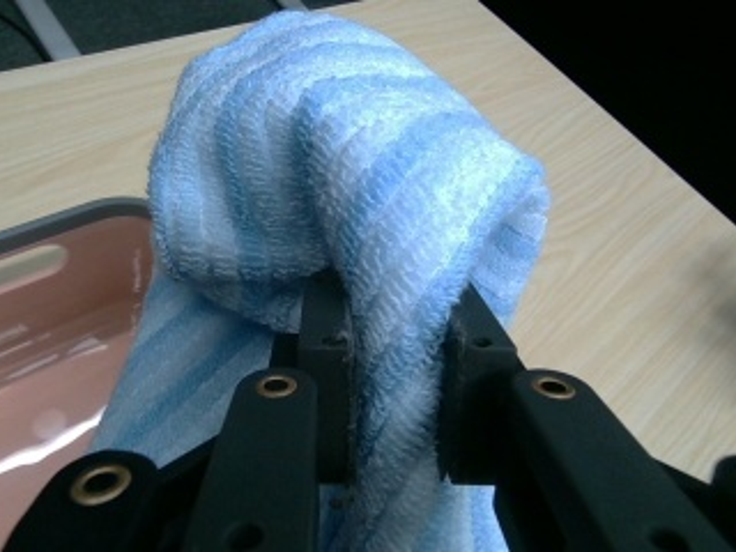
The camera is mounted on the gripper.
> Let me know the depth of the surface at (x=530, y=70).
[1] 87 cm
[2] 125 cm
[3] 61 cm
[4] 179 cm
3
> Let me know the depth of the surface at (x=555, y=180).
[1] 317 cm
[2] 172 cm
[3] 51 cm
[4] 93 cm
3
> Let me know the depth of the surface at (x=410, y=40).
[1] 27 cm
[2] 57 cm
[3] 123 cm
2
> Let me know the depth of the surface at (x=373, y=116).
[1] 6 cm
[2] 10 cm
2
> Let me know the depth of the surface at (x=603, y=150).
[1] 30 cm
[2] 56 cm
2
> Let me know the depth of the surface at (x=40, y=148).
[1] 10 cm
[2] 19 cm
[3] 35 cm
3
